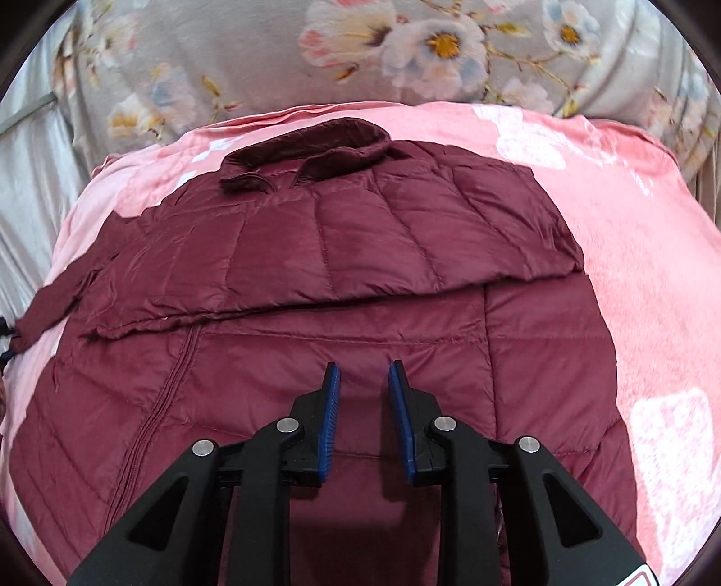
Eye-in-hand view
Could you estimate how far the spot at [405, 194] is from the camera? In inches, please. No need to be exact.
8 in
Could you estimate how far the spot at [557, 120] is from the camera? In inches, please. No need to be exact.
16 in
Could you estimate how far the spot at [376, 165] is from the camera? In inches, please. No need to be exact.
10 in
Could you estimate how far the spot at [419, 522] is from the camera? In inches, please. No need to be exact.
3 in
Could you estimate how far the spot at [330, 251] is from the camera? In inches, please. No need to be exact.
7 in
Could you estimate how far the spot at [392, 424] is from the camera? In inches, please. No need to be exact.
4 in
